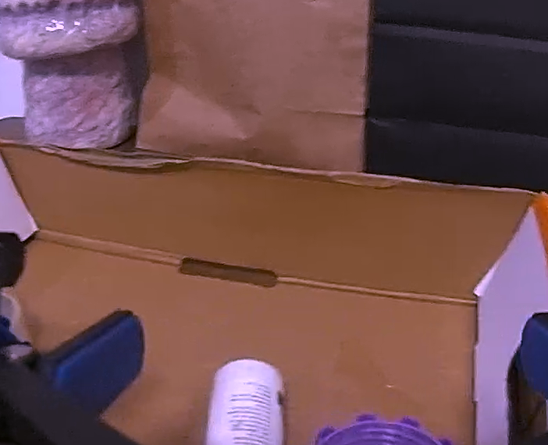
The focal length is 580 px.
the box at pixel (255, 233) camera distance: 0.31m.
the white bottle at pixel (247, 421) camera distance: 0.20m.
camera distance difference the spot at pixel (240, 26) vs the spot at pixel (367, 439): 0.24m.
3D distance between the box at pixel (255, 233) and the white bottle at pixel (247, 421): 0.13m.
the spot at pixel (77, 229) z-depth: 0.36m.
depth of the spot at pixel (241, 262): 0.33m.
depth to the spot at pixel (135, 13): 0.47m.
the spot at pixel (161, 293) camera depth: 0.32m.
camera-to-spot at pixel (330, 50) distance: 0.41m.
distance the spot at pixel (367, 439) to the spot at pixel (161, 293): 0.16m.
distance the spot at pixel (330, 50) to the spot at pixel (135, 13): 0.19m.
